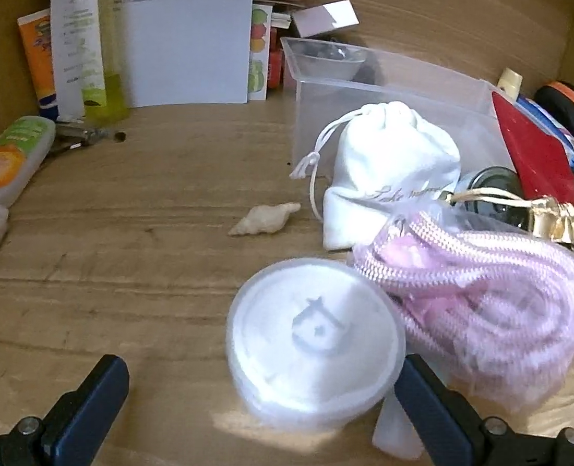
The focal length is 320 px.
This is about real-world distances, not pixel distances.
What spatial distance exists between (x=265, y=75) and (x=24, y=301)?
0.982 feet

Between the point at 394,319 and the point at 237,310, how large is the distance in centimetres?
5.6

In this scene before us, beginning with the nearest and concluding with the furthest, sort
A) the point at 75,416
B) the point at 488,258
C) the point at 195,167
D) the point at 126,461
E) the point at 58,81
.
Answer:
the point at 75,416
the point at 126,461
the point at 488,258
the point at 195,167
the point at 58,81

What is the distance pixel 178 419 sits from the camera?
10.1 centimetres

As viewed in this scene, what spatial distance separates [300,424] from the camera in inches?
3.45

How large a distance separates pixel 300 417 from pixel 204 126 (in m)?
0.253

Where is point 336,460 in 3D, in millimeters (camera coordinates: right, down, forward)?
(21, 84, 97)

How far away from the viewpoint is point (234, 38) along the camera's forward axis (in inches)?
10.64

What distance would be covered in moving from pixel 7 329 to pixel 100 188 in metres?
0.117

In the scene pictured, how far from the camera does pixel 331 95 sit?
0.180 m

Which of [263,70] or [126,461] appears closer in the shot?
[126,461]

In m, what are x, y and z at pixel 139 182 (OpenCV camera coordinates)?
(-0.100, -0.037, 0.203)

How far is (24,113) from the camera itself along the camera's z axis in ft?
0.750

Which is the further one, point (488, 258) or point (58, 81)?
point (58, 81)

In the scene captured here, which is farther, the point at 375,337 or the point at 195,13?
the point at 195,13

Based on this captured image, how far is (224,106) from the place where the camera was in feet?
1.015

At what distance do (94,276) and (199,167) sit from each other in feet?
0.362

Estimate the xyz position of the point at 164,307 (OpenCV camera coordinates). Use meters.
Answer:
(-0.056, 0.034, 0.137)

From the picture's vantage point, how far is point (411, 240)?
0.140 m

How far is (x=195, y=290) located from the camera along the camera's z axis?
0.146 metres

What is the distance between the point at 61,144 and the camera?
0.231 meters

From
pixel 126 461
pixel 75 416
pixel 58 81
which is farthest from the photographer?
pixel 58 81

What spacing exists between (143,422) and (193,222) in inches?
4.47
